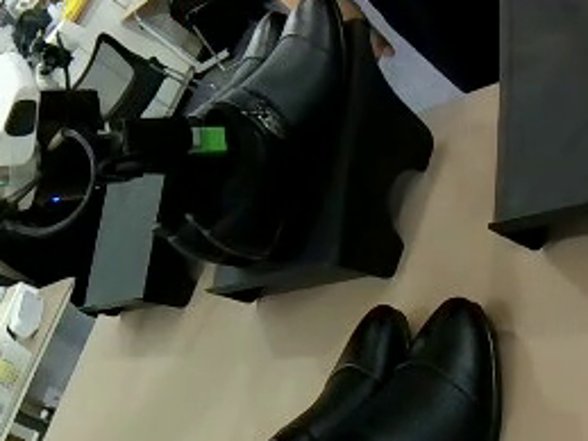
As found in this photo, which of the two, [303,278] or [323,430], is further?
[303,278]

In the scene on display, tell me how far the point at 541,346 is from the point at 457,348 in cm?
5.8

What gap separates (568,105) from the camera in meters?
0.524

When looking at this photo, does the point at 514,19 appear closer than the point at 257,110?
Yes

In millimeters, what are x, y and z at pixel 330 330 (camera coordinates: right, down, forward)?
(34, 100, 750)

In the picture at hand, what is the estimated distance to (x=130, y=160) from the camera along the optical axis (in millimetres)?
695

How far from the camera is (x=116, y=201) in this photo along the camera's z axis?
117.0 centimetres

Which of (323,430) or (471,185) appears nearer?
(323,430)

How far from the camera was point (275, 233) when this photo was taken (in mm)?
728

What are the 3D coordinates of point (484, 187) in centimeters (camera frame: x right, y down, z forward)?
(16.1, -3.0, 68.4)

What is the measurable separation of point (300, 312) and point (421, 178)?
17.8 centimetres

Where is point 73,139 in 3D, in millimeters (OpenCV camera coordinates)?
(-177, -69, 652)

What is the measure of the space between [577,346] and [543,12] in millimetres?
236

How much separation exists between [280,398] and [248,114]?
0.262m

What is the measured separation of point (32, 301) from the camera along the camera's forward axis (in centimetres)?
223.2

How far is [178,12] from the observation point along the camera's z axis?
4681mm

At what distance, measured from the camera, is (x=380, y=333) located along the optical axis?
24.63 inches

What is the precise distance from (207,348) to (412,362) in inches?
15.99

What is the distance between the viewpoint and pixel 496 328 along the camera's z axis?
58.3 cm

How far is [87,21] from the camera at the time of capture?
4.701 meters

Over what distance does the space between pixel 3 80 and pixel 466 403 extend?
433 mm
